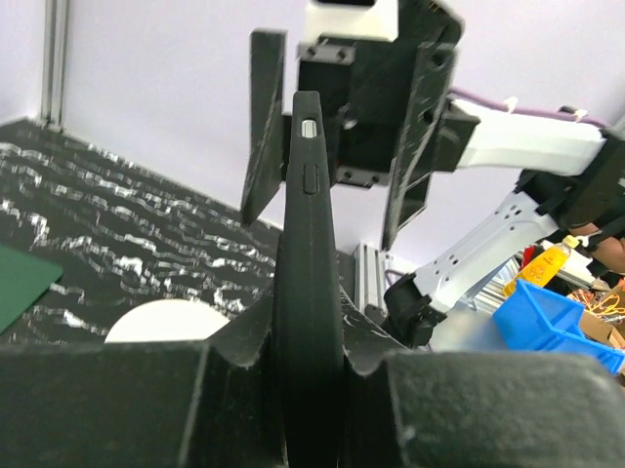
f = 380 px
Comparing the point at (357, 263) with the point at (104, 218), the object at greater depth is the point at (357, 263).
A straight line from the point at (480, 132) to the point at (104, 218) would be 0.569 m long.
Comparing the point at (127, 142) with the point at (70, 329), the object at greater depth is the point at (127, 142).
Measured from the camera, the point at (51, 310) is 0.461 m away.
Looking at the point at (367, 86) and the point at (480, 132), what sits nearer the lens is the point at (367, 86).
